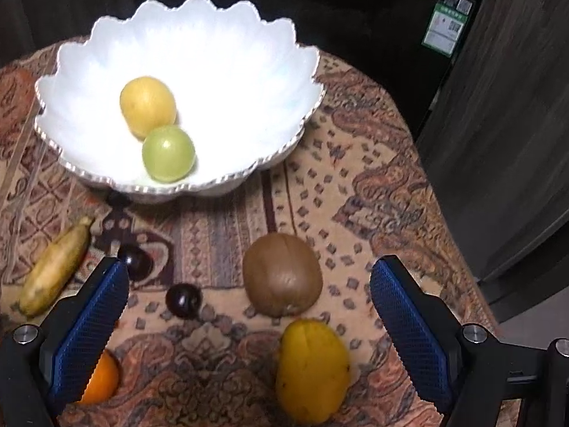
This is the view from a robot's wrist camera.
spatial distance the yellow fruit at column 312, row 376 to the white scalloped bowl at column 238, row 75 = 12 inches.
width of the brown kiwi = 2 inches.
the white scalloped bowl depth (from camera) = 16 inches.
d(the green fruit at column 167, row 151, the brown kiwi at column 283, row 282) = 6 inches.
